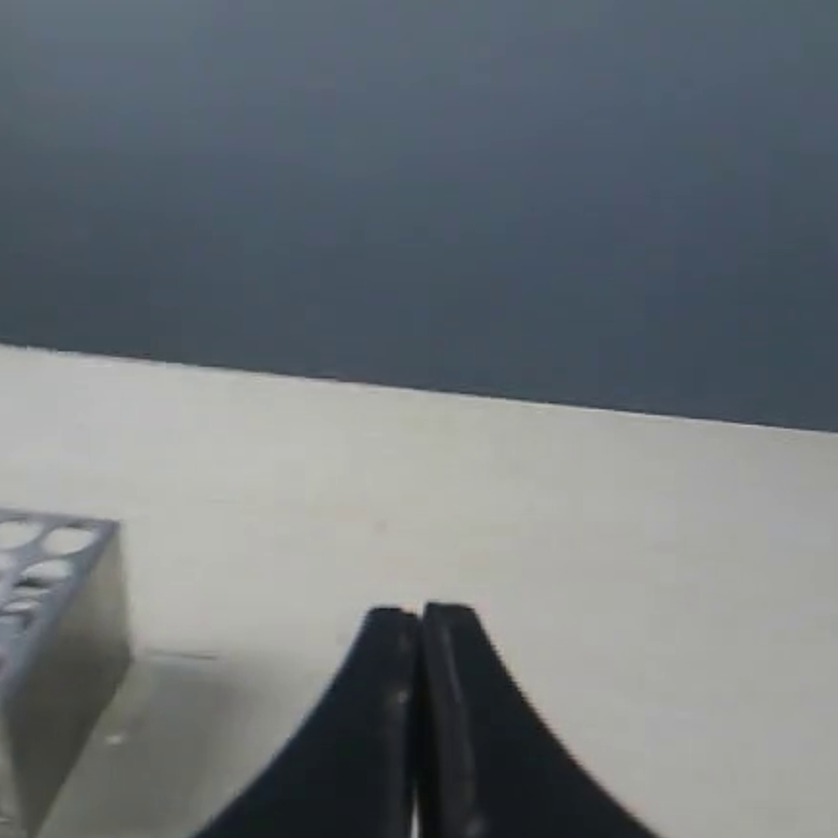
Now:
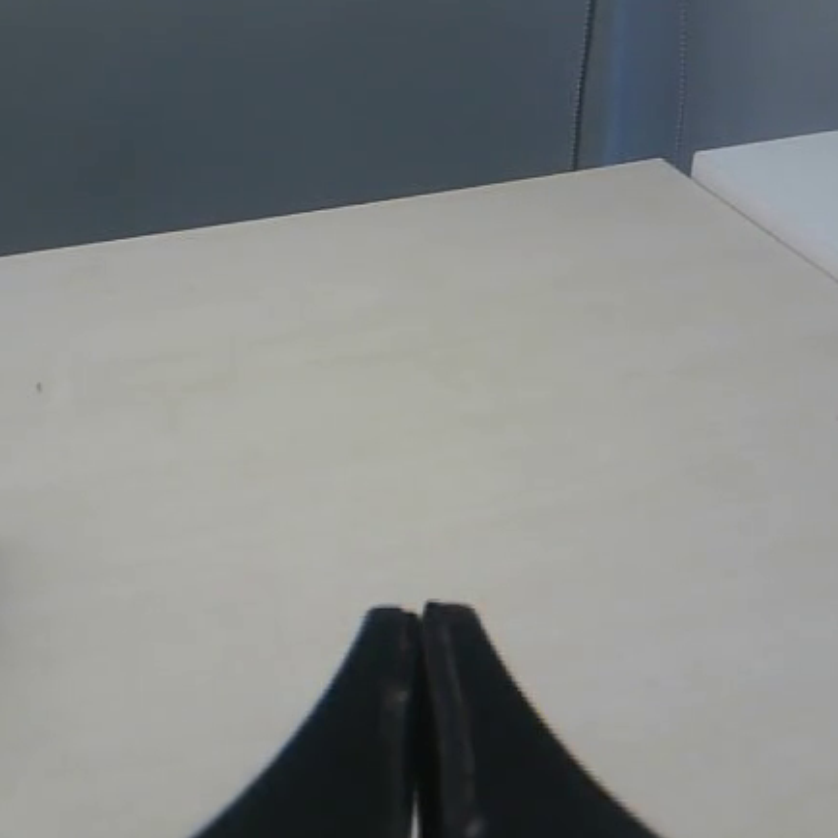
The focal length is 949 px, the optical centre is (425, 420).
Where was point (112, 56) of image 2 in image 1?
[503, 235]
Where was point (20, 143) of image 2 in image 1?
[405, 283]
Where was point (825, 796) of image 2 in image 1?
out of view
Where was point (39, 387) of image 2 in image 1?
[375, 529]
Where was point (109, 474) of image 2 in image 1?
hidden
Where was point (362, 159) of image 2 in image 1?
[690, 368]
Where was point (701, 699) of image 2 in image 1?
out of view
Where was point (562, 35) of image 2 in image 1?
out of view
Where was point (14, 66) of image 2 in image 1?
[423, 225]
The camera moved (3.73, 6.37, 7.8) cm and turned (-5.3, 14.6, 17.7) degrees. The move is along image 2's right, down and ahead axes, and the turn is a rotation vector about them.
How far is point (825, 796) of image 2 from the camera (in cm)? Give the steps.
In image 1: out of view, so can't triangulate
Estimated depth ≈ 30.7 cm
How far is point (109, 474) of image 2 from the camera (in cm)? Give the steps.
In image 1: hidden, so can't triangulate
Estimated depth ≈ 45.4 cm
